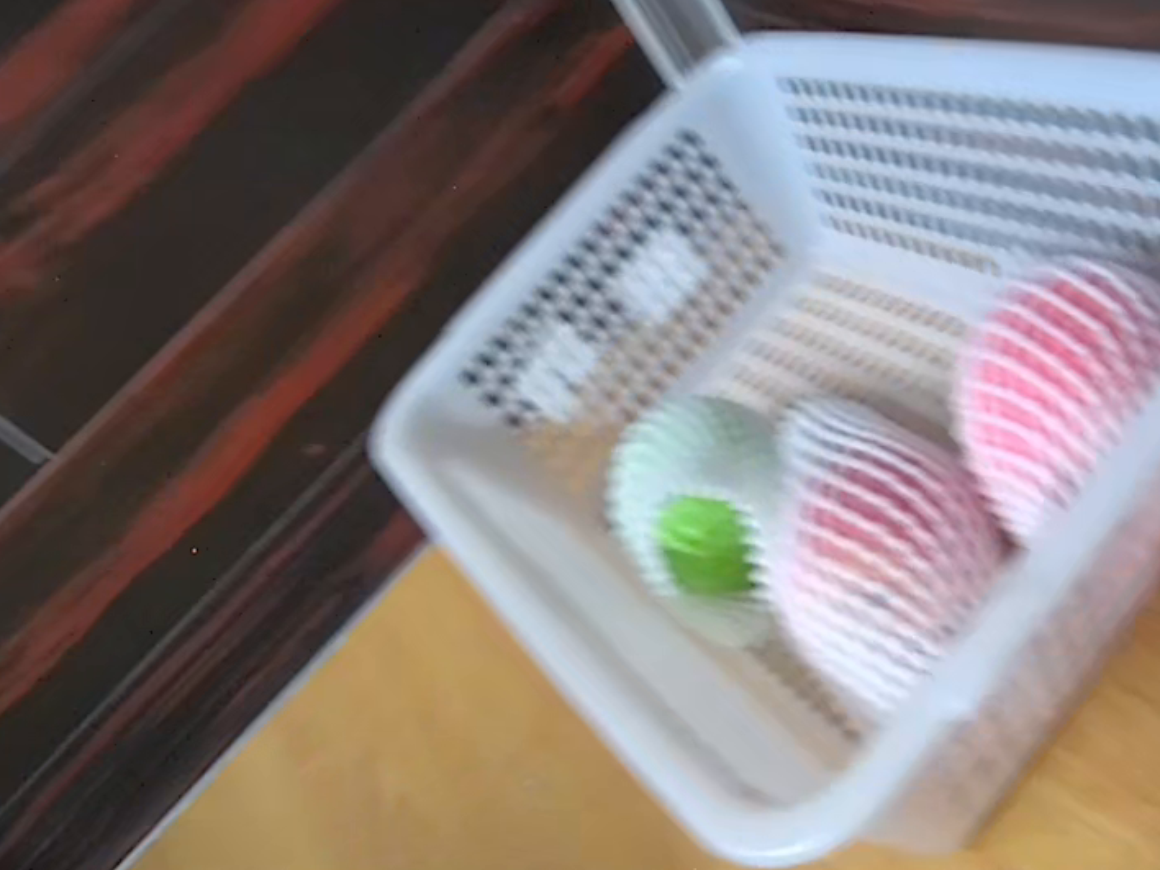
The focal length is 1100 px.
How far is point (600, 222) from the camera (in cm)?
54.6
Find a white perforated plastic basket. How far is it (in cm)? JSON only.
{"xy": [787, 235], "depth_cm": 58.3}
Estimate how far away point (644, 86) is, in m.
0.704
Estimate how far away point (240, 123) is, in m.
0.591
